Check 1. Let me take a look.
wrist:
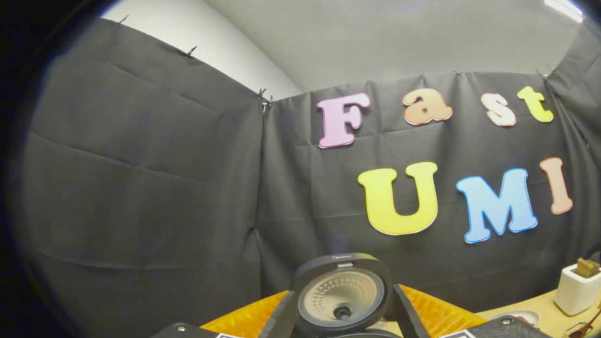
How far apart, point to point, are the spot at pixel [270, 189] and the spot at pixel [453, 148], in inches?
36.9 inches
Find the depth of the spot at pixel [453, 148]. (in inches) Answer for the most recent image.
31.5 inches
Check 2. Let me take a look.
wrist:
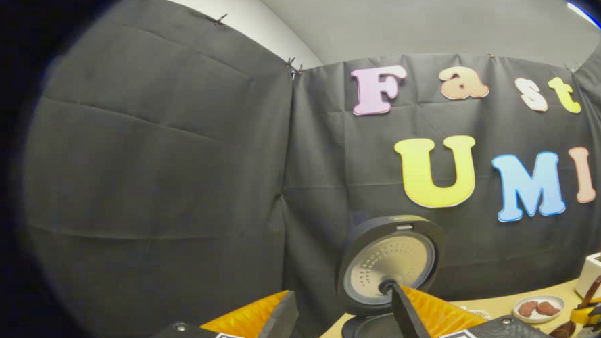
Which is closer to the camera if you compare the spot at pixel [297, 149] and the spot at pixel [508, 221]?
the spot at pixel [508, 221]
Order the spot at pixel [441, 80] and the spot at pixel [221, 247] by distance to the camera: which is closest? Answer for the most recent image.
the spot at pixel [221, 247]
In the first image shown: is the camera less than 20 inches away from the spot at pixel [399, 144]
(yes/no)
no
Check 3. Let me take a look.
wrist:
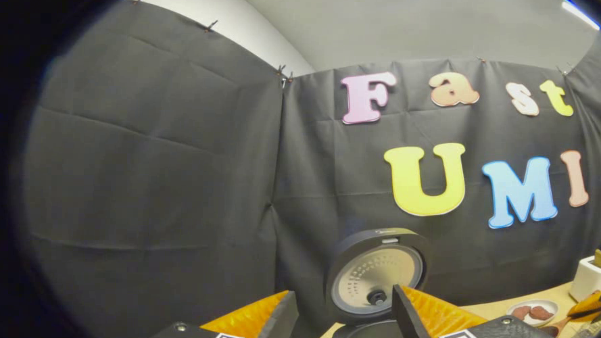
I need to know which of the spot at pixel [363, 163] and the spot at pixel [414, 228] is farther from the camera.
the spot at pixel [363, 163]
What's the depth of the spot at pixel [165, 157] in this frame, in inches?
25.2 inches
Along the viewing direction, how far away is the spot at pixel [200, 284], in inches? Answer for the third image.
24.0 inches
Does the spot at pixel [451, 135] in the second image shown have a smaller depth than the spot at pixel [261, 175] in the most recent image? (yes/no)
yes
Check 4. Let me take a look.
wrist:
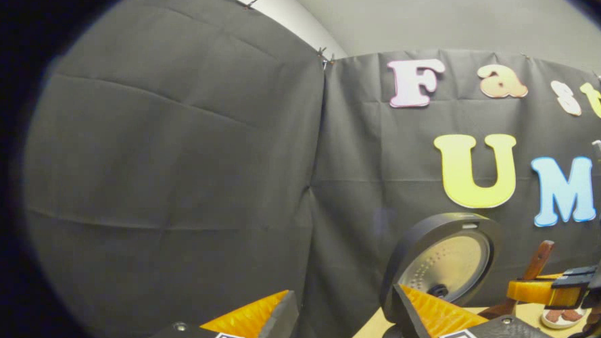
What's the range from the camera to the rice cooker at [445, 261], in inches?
10.8 inches
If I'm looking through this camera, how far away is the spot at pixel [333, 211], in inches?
35.2 inches
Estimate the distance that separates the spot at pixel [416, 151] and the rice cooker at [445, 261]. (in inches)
24.4 inches
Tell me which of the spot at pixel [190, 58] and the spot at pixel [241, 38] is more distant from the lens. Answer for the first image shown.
the spot at pixel [241, 38]
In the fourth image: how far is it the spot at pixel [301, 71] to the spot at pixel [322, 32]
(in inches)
100.9 inches
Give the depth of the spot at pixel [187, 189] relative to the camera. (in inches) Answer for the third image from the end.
26.3 inches
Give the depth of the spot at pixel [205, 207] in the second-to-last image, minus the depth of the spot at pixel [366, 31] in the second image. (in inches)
-69.5 inches
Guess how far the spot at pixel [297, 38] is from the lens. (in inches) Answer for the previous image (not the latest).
115.1 inches
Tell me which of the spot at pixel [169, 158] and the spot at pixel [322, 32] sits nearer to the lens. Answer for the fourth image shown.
the spot at pixel [169, 158]
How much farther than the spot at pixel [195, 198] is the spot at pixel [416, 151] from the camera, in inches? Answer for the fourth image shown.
8.1 inches
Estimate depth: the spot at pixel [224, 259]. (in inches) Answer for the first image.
33.0 inches
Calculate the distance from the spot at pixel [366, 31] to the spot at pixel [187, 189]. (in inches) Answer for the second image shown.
129.3 inches
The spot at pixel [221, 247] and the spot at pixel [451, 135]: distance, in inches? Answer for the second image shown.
42.0 inches
